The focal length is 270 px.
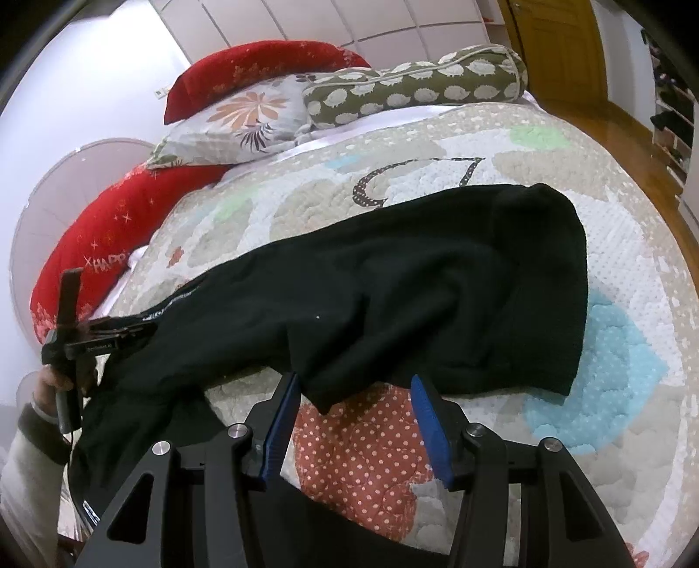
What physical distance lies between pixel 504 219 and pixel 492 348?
0.067 meters

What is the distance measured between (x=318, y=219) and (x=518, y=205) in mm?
182

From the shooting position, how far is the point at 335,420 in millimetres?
135

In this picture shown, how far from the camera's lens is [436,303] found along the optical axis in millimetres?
130

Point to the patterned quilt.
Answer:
(621, 245)

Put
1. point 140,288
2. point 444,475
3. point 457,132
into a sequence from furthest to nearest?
point 140,288, point 457,132, point 444,475

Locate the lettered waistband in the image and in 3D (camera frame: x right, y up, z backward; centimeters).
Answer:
(168,306), at (-22.6, 0.5, -28.0)

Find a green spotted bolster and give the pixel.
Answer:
[415, 88]

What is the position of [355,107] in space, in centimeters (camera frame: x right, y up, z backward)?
(0.8, 35.3, -37.4)

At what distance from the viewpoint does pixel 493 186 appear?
0.417ft

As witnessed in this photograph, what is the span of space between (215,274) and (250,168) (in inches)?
13.31

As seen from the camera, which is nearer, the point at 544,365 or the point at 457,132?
the point at 544,365

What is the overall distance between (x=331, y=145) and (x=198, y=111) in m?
0.443

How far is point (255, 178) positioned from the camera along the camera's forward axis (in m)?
0.400

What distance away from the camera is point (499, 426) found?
0.100 m

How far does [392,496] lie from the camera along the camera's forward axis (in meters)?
0.102

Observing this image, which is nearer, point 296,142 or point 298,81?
point 296,142

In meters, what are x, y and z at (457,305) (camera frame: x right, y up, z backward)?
(0.053, 0.002, -0.127)

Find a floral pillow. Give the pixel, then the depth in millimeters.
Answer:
(245, 118), 439 millimeters

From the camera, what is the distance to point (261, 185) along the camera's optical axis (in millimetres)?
362

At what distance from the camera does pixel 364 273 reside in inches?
6.59
